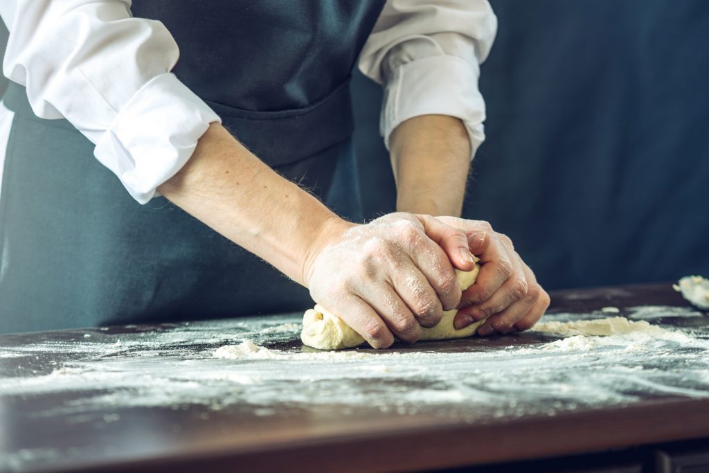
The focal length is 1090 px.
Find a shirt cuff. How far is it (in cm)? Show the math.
Location: (154, 135)
Edge pixels: (120, 180), (188, 89)
Size in pixels = sqrt((188 - 120)^2 + (180 - 89)^2) = 114 px
Actual size: about 10.3 cm
Distance = focal length * actual size / size in pixels = 1090 * 10.3 / 114 = 98.5 cm
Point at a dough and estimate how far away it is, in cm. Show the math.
Location: (347, 338)
Edge pixels: (300, 335), (482, 321)
Size in pixels = sqrt((482 - 300)^2 + (335 - 321)^2) = 183 px
Actual size: about 16.6 cm
Distance = focal length * actual size / size in pixels = 1090 * 16.6 / 183 = 98.9 cm
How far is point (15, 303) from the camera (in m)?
1.23
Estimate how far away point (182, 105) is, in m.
0.99
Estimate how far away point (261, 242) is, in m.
1.01
